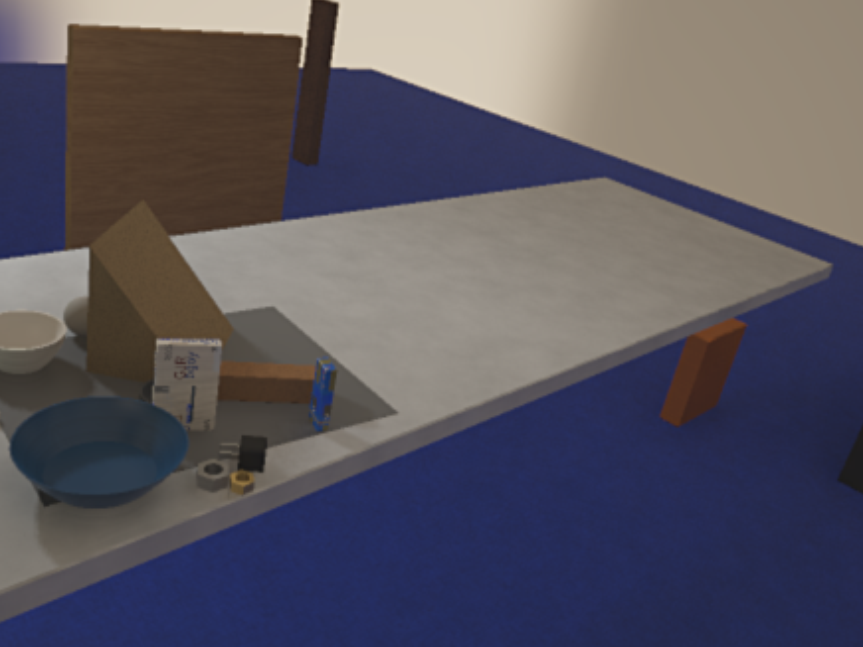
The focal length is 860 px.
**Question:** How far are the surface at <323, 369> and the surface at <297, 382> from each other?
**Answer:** 2.4 inches

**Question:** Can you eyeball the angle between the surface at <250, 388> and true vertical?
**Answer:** 0°

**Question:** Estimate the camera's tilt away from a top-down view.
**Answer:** 65°

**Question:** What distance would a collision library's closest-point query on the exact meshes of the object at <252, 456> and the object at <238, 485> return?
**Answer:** 0.3 inches

